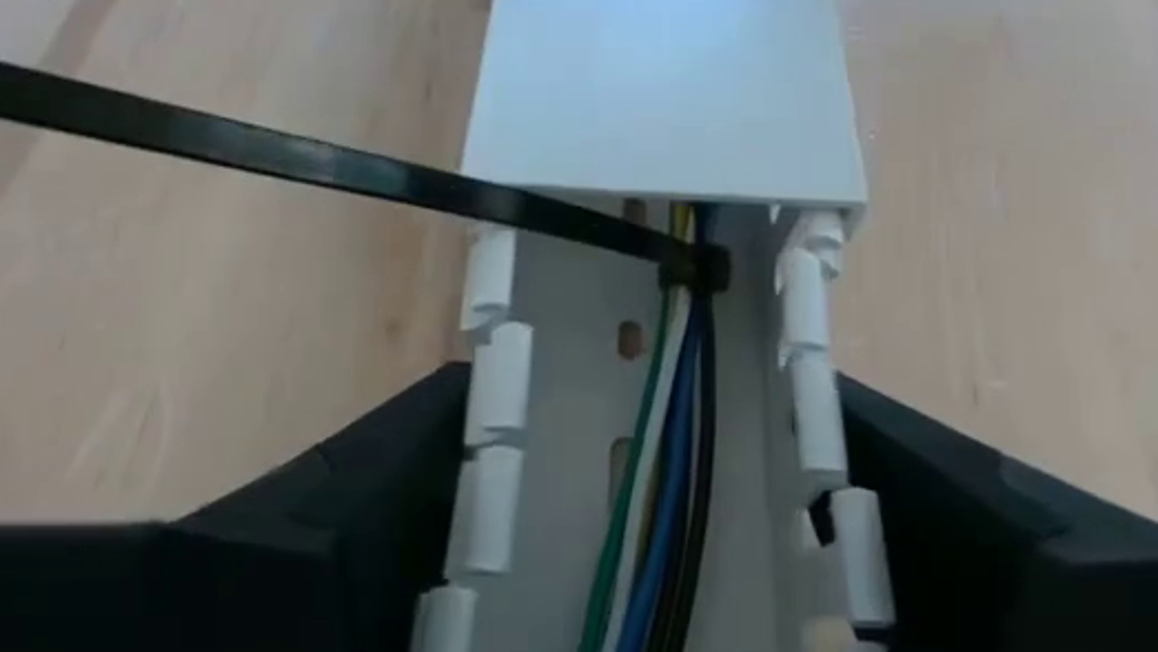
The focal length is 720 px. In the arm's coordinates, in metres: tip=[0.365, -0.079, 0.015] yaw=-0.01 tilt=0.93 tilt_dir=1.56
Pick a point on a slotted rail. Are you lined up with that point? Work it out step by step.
Slotted rail: at (557, 424)
Going straight down, the gripper lands at: (628, 438)
Offset right in the image ≈ -0.012 m
Offset up in the image ≈ 0.005 m
Image right, in the arm's axes = (cos(yaw), sin(yaw)) = (cos(-0.01), sin(-0.01)) = (1.000, -0.010)
Image up, in the arm's axes = (-sin(yaw), cos(yaw)) = (0.010, 1.000)
Move = offset right * image right + offset up * image up = -0.012 * (1.000, -0.010) + 0.005 * (0.010, 1.000) = (-0.012, 0.005) m
New position = tip + move = (0.365, -0.079) + (-0.012, 0.005) = (0.353, -0.074) m
Distance to move = sqrt((-0.012)^2 + 0.005^2) = 0.013 m
Lined up (within 0.02 m)? 0.013 < 0.02, so yes
